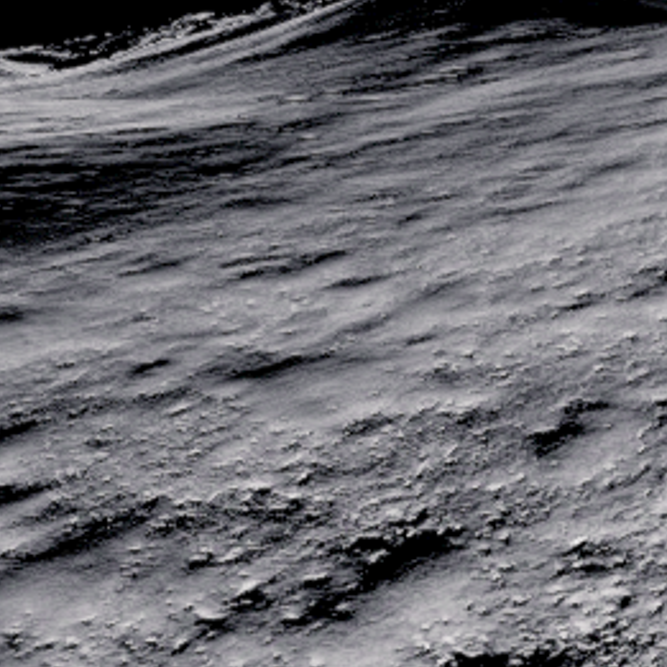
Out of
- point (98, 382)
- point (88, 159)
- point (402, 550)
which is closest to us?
point (402, 550)

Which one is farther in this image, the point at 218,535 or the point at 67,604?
the point at 218,535

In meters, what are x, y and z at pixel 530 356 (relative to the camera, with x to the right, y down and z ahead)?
(1.49, 0.19, 6.10)

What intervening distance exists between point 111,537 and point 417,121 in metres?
12.6

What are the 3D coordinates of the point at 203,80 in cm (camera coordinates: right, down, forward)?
(-386, -752, 2721)

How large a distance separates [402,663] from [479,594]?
551 mm

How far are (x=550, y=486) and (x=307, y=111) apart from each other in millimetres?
15657

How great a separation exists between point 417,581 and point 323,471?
141 cm

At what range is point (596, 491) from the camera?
14.3 ft

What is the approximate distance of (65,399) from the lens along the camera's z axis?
740 centimetres

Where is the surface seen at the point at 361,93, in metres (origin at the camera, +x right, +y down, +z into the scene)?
(0.75, -5.45, 20.27)

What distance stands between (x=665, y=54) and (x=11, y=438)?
1621cm

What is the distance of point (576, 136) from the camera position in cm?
1277

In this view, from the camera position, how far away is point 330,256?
968 cm

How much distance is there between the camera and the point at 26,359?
850 cm

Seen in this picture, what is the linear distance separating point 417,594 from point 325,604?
0.48m

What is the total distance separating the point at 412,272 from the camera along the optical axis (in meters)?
8.66

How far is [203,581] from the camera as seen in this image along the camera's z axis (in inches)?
176

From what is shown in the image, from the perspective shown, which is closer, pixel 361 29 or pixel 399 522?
pixel 399 522

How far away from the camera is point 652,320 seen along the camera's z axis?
20.2 feet

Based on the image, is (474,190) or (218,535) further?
(474,190)

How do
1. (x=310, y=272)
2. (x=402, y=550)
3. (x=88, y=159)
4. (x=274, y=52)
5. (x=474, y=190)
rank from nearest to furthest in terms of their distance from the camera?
(x=402, y=550) < (x=310, y=272) < (x=474, y=190) < (x=88, y=159) < (x=274, y=52)

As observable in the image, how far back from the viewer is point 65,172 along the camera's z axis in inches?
639
